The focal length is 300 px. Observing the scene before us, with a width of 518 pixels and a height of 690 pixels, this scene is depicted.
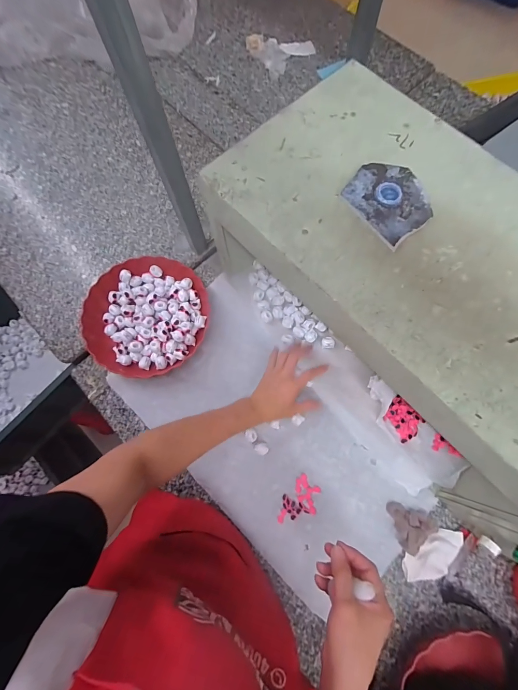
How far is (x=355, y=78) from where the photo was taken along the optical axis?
1.349 ft

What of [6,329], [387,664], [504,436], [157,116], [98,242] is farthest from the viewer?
[6,329]

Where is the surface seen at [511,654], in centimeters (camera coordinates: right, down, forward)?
(35.3, 43.3, 41.9)

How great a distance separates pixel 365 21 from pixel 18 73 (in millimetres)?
924

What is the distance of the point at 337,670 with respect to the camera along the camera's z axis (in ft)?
0.934

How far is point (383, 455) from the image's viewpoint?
54.4cm

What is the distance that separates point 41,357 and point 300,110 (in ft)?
3.010

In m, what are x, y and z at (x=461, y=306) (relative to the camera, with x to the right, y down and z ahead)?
(0.217, -0.041, 0.320)

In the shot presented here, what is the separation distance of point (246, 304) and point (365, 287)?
32.0 centimetres

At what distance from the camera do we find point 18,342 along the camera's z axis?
88.2cm

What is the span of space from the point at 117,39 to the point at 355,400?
0.581m

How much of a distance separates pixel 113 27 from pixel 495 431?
1.760 feet

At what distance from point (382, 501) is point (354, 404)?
17.6 centimetres

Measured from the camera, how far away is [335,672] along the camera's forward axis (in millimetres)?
286

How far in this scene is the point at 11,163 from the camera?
755mm

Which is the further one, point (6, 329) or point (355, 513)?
point (6, 329)

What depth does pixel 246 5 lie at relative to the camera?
0.899 metres

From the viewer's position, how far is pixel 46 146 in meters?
0.767

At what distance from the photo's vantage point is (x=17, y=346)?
0.884 m

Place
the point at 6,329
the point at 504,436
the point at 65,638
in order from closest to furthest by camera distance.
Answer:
the point at 65,638 < the point at 504,436 < the point at 6,329

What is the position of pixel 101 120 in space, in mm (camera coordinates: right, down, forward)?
(-415, -592, 789)

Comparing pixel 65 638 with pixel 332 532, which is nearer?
pixel 65 638
